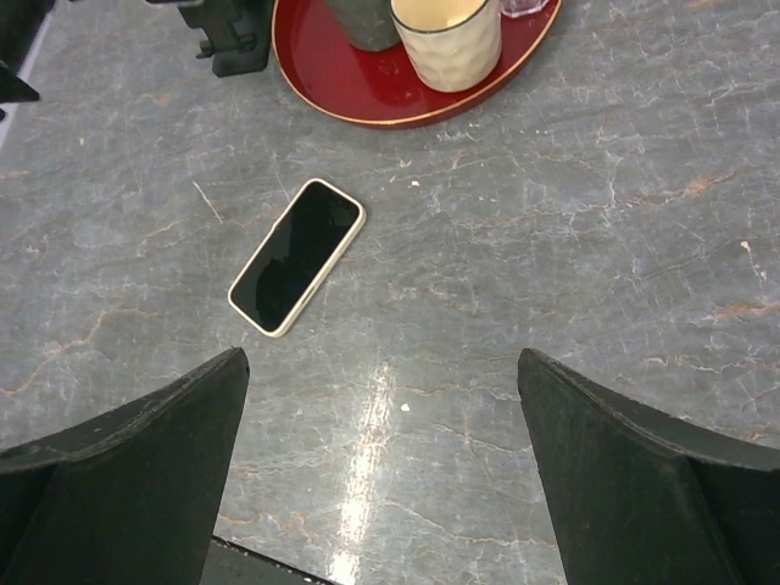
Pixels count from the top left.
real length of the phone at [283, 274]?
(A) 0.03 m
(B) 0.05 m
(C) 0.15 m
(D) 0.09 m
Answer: (C) 0.15 m
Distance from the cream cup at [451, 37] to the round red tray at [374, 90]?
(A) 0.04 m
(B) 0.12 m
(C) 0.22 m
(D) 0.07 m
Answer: (B) 0.12 m
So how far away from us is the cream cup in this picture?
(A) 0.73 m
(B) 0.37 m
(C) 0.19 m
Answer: (B) 0.37 m
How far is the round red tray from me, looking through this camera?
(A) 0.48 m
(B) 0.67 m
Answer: (A) 0.48 m
